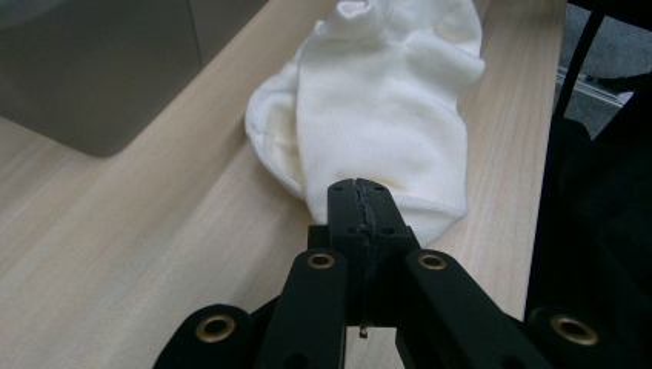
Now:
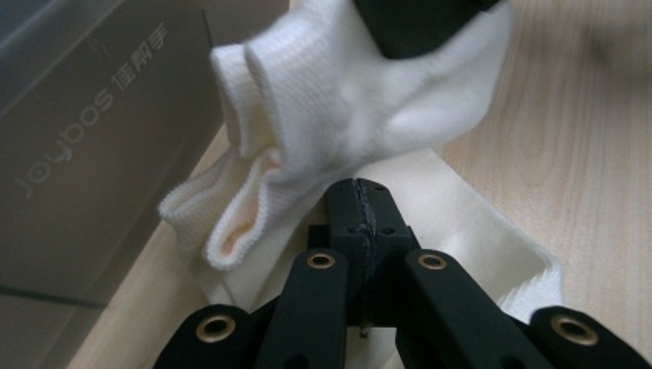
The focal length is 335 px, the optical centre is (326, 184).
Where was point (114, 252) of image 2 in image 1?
[213, 34]
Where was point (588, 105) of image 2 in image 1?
[495, 17]
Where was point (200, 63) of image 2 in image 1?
out of view
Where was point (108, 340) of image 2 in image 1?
[203, 85]
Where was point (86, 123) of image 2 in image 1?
out of view
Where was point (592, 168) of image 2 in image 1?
[490, 46]
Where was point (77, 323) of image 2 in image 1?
[192, 64]
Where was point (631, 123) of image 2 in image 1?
[520, 28]
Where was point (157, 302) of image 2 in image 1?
[229, 73]
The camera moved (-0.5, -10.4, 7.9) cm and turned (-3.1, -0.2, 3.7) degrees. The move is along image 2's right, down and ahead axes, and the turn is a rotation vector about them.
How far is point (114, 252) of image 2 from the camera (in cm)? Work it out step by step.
In image 1: (213, 34)
Lens distortion: small
Corrected for the turn = (213, 34) rotated by (3.1, 0.2, -3.7) degrees = (201, 20)
Disparity in y = 20 - 252 = -232 px
Pixels from centre = 20 - 184 = -164 px
Depth = (focal length * move down - pixels from centre * move ahead) / disparity = (335 * (-10.4) - (-164) * 7.9) / (-232) = (-3484 - (-1295.6)) / (-232) = -2188.4 / (-232) = 9.4 cm
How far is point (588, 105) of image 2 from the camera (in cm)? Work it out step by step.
In image 1: (495, 17)
Lens distortion: small
Corrected for the turn = (495, 17) rotated by (3.1, 0.2, -3.7) degrees = (490, -18)
Disparity in y = -18 - 105 = -123 px
Pixels from centre = -18 - 184 = -202 px
Depth = (focal length * move down - pixels from centre * move ahead) / disparity = (335 * (-10.4) - (-202) * 7.9) / (-123) = (-3484 - (-1595.8)) / (-123) = -1888.2 / (-123) = 15.4 cm
